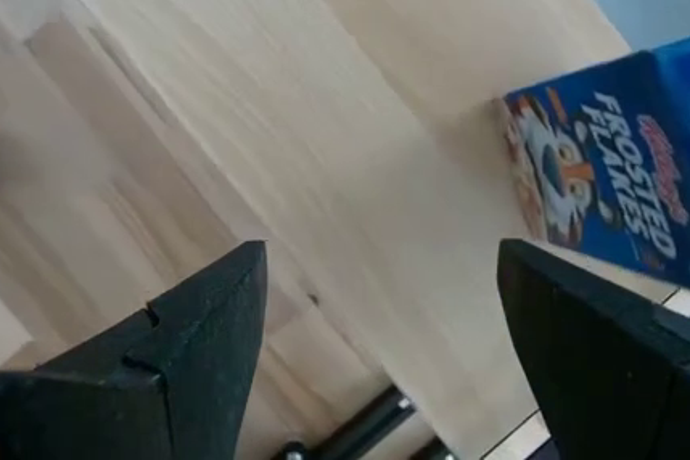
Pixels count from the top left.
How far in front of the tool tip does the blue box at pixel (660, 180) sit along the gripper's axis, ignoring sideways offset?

1.8 in

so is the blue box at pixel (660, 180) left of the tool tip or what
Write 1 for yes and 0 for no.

0

